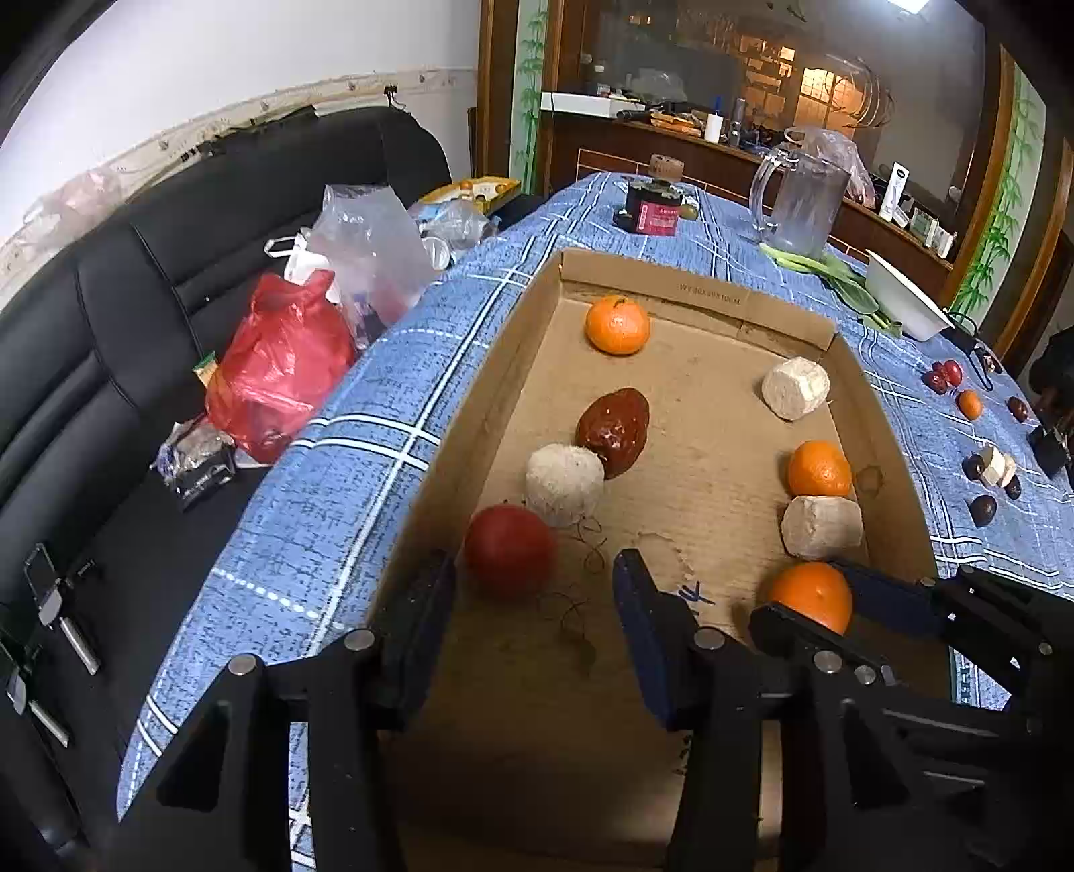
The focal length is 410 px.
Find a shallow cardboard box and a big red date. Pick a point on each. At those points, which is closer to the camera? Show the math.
Shallow cardboard box: pixel (691, 295), depth ~ 23.9 cm
Big red date: pixel (615, 422), depth ~ 15.9 cm
Compare the depths: 15.9 < 23.9
Answer: big red date
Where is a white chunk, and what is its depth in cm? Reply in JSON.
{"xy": [820, 527], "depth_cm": 13.1}
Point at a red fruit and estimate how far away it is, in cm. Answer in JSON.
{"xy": [509, 549], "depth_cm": 11.9}
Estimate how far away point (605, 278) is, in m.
0.25
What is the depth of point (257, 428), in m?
0.47
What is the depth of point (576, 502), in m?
0.14
